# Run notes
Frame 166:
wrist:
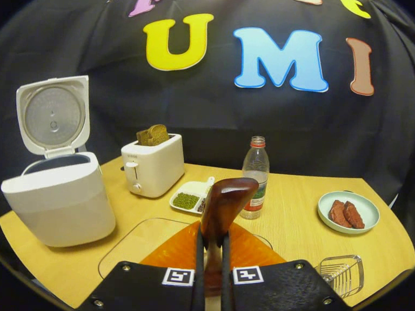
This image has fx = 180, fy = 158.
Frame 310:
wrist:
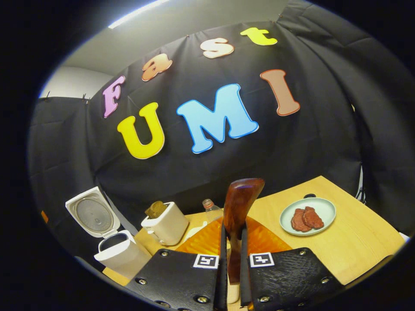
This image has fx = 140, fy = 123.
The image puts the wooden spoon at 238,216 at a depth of 4 inches.
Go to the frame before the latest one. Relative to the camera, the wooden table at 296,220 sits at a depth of 14 inches.
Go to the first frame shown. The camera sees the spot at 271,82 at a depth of 22 inches.
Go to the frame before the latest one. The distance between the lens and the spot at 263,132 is 25 inches.
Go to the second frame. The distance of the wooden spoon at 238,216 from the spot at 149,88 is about 35 inches.
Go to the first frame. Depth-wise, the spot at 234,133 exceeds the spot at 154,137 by 7 inches.
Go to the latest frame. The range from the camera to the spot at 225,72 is 23 inches.
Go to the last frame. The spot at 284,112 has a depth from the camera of 22 inches.
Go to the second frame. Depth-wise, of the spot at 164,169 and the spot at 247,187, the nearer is the spot at 247,187.
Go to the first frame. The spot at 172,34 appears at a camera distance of 22 inches.
